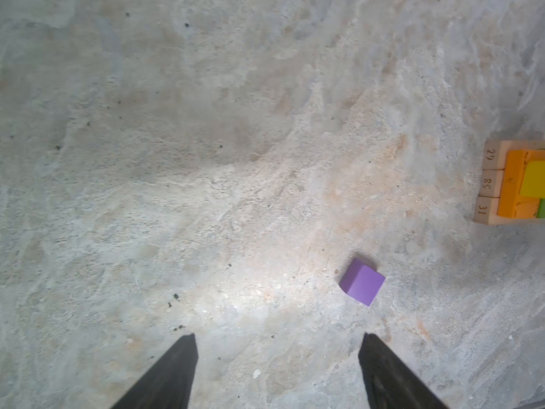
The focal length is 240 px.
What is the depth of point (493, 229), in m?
0.252
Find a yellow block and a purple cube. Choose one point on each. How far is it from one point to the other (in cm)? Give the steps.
Yellow block: pixel (544, 179), depth ≈ 19.7 cm
Purple cube: pixel (362, 281), depth ≈ 21.3 cm
Difference in the image plane ≈ 16.8 cm
Depth difference = 21.3 - 19.7 = 1.6 cm
Distance = √(difference in the image plane² + depth difference²) = √(16.8² + 1.6²) = 16.9 cm
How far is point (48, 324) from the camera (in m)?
0.182
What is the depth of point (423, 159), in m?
0.221
